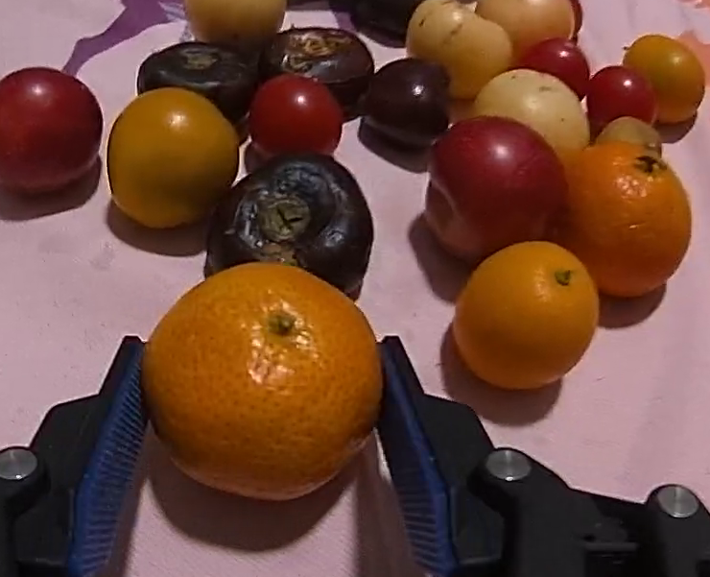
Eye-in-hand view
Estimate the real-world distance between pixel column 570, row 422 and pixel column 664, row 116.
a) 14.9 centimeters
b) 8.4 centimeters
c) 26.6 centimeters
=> a
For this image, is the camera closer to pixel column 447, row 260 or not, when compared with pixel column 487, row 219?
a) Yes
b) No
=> b
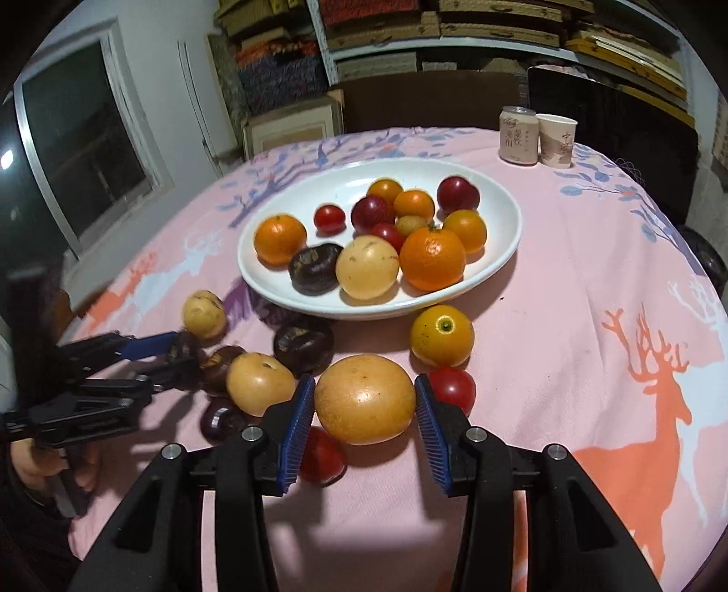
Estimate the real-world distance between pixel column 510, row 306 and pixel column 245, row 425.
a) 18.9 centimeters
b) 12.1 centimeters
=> a
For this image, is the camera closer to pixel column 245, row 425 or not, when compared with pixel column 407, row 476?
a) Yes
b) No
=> b
